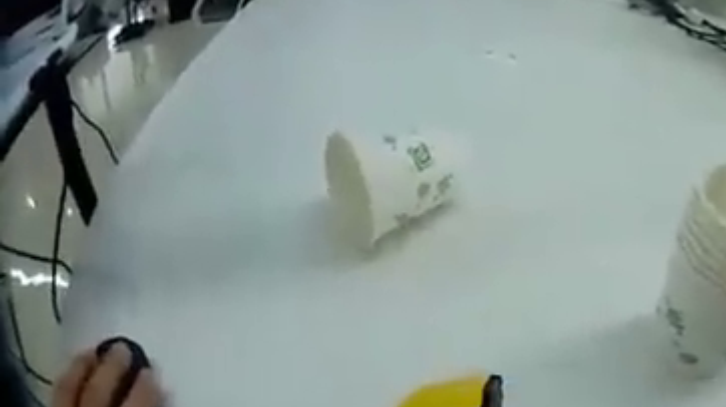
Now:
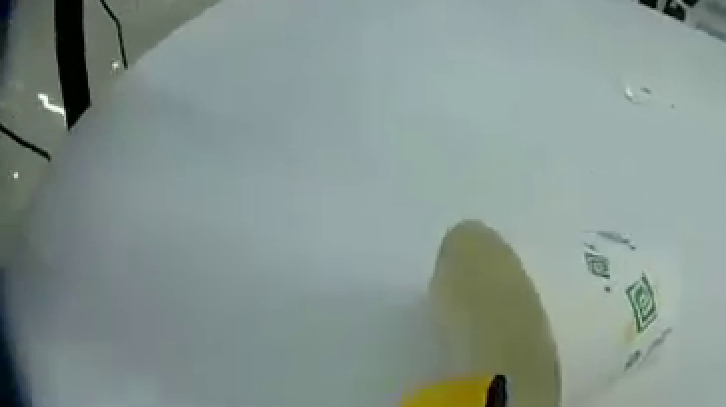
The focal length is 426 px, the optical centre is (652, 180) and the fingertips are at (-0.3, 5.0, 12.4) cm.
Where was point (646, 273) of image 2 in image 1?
[427, 142]
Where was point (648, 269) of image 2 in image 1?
[440, 145]
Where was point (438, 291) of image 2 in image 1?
[331, 188]
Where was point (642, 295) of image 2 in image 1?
[419, 152]
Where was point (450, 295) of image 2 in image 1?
[339, 188]
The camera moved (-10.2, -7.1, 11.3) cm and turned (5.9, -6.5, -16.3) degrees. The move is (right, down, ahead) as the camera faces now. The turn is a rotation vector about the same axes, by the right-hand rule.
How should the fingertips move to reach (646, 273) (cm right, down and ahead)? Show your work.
In image 1: (427, 142)
Lens distortion: too large to triangulate
Depth ≈ 15.9 cm
Right of the camera = (x − centre x) × depth ÷ focal length = (646 − 652) × 15.9 ÷ 426 = -0.2 cm
Down from the camera = (y − centre y) × depth ÷ focal length = (273 − 180) × 15.9 ÷ 426 = 3.5 cm
From the fingertips = (right, down, depth) − fingertips = (-0.2, 3.5, 15.9) − (-0.3, 5.0, 12.4) = (0.1, -1.5, 3.5) cm
Would the fingertips close on that exact spot? no
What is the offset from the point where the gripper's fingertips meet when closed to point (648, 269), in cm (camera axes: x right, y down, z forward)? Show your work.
In image 1: (440, 145)
Lens distortion: too large to triangulate
Depth ≈ 16.3 cm
Right of the camera = (x − centre x) × depth ÷ focal length = (648 − 652) × 16.3 ÷ 426 = -0.2 cm
Down from the camera = (y − centre y) × depth ÷ focal length = (269 − 180) × 16.3 ÷ 426 = 3.4 cm
From the fingertips = (right, down, depth) − fingertips = (-0.2, 3.4, 16.3) − (-0.3, 5.0, 12.4) = (0.1, -1.6, 3.9) cm
Would the fingertips close on that exact spot? no
